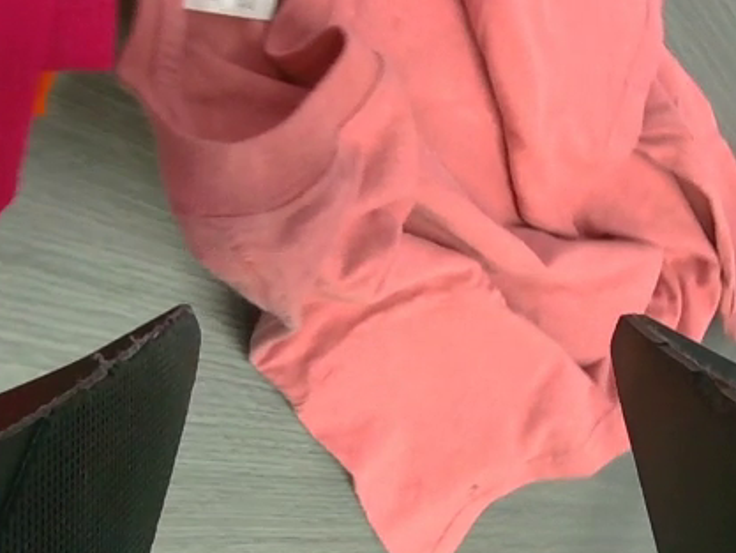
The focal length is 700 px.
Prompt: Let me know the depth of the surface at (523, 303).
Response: around 0.353 m

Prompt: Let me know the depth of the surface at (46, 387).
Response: around 0.102 m

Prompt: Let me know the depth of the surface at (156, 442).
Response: around 0.127 m

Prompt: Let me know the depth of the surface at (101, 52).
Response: around 0.171 m

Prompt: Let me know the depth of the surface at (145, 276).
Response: around 0.241 m

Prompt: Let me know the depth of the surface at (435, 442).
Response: around 0.352 m

